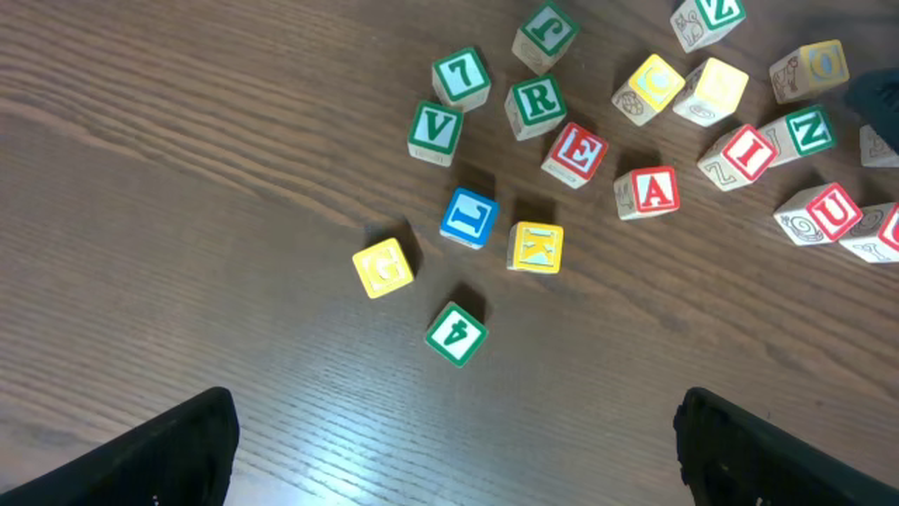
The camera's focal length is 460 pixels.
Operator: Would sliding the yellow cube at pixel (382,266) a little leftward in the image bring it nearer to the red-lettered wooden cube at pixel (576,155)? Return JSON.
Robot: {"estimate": "no"}
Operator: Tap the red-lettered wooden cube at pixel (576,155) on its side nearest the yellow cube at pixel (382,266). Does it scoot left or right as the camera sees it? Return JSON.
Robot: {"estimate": "right"}
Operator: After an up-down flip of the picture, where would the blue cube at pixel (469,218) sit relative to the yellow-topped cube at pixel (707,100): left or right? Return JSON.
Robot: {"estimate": "left"}
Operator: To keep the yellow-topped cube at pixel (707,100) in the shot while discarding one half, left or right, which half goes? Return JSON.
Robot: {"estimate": "left"}
